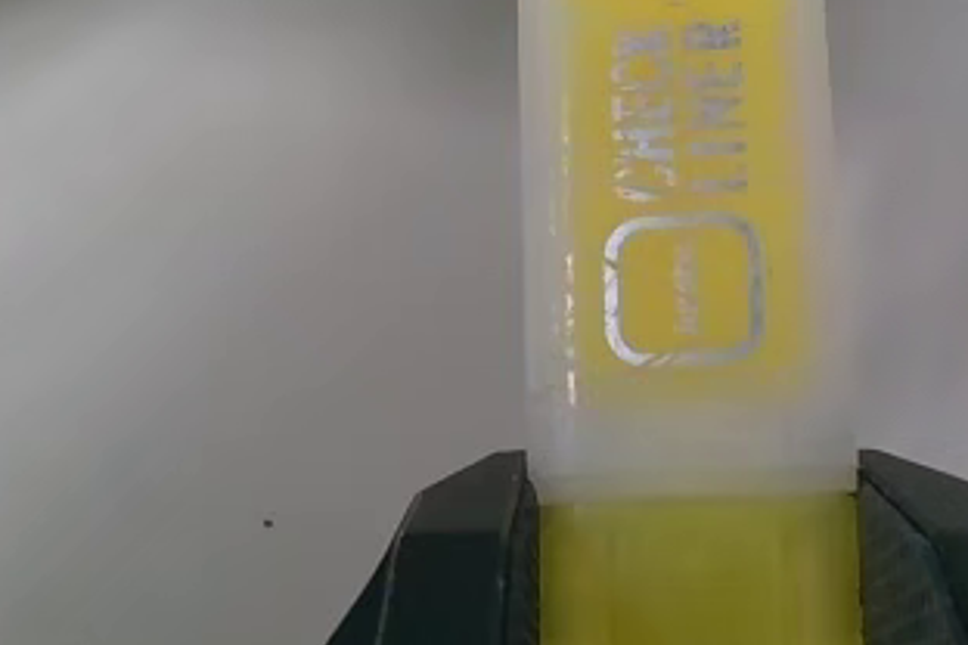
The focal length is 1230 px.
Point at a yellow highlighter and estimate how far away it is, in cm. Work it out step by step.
Position in the image: (693, 444)
Edges: (528, 314), (838, 305)
Size in pixels = √((838 − 528)² + (314 − 305)²) = 310 px
Real size ≈ 2.3 cm
Depth = focal length × real size ÷ size in pixels = 1230 × 2.3 ÷ 310 = 9.1 cm
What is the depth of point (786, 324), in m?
0.088
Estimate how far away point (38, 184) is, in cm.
18.9
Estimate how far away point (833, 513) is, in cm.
8.8
